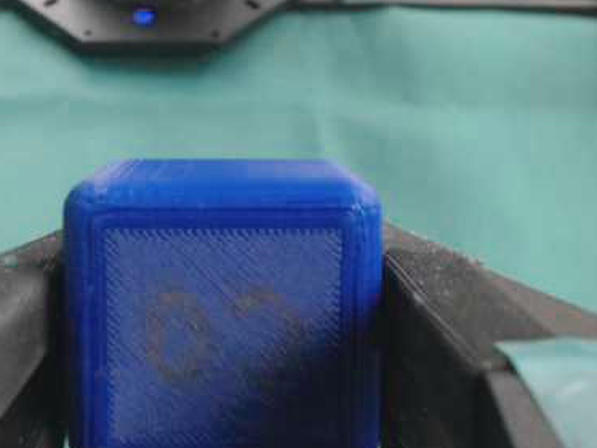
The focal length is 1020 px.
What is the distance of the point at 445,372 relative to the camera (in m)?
0.121

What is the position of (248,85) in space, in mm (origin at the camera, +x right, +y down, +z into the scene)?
(-30, -84, 621)

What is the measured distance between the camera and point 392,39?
658mm

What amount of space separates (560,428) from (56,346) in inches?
3.14

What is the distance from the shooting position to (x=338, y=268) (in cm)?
14.3

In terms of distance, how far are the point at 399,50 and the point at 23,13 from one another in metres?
0.240

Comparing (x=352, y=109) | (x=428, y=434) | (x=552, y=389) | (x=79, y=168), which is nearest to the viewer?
(x=552, y=389)

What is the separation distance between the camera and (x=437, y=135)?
0.614 metres

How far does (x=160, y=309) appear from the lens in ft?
0.472

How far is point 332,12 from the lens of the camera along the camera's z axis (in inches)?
26.34

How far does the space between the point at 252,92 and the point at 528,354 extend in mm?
523

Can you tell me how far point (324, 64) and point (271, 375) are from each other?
0.508 metres

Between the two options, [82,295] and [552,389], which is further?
[82,295]

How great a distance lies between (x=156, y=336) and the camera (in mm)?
145

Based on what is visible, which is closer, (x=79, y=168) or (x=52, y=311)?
(x=52, y=311)

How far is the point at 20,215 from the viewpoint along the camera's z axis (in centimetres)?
54.1

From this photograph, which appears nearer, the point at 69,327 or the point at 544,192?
the point at 69,327

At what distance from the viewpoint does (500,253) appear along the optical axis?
562 mm

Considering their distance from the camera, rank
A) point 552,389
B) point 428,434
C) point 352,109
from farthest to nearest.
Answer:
point 352,109
point 428,434
point 552,389

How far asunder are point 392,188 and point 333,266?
0.444 metres

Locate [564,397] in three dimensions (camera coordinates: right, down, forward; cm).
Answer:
(2.4, 1.6, 9.6)

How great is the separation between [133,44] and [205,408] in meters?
0.493

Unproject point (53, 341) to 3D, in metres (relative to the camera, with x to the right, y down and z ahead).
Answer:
(-0.035, 0.017, 0.142)
